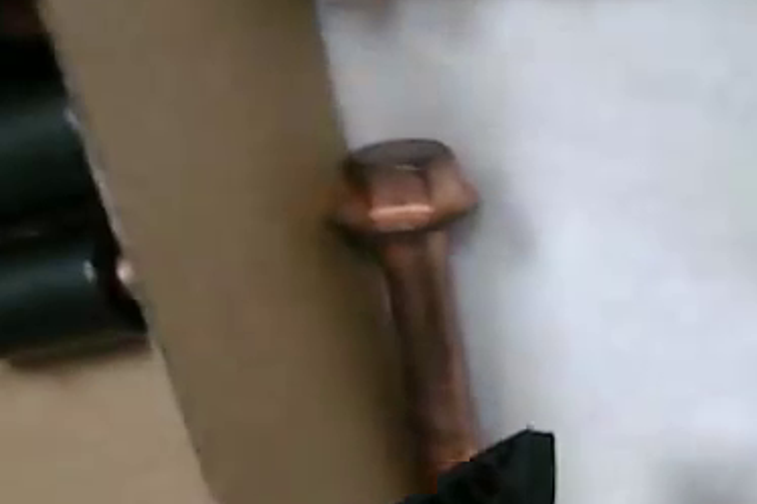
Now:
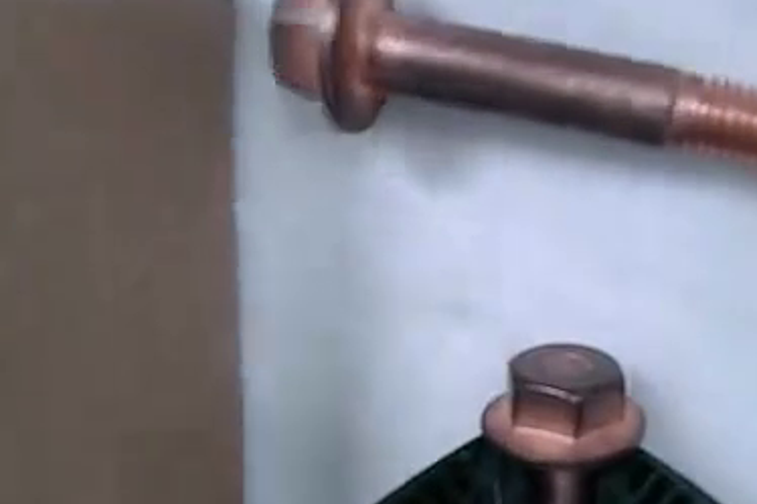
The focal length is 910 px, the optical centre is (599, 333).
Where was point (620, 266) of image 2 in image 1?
[642, 76]
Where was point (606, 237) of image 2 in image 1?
[624, 51]
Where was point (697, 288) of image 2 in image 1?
[718, 81]
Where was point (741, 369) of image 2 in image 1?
out of view
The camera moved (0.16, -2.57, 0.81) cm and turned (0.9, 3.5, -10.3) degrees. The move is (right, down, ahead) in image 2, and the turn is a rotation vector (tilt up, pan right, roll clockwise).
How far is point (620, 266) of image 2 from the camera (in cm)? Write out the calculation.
Match in image 1: (642, 76)
Lens distortion: small
Corrected for the turn = (642, 76) rotated by (-0.9, -3.5, 10.3) degrees = (630, 99)
Disparity in y = 99 − 266 = -167 px
Pixels from centre = 99 − 333 = -234 px
Depth = (focal length × move down − pixels from centre × move ahead) / disparity = (910 × (-2.57) − (-234) × 0.81) / (-167) = (-2338.7 − (-189.54)) / (-167) = -2149.16 / (-167) = 12.9 cm
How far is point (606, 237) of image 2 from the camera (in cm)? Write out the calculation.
Match in image 1: (624, 51)
Lens distortion: small
Corrected for the turn = (624, 51) rotated by (-0.9, -3.5, 10.3) degrees = (617, 71)
Disparity in y = 71 − 237 = -166 px
Pixels from centre = 71 − 333 = -262 px
Depth = (focal length × move down − pixels from centre × move ahead) / disparity = (910 × (-2.57) − (-262) × 0.81) / (-166) = (-2338.7 − (-212.22)) / (-166) = -2126.48 / (-166) = 12.8 cm
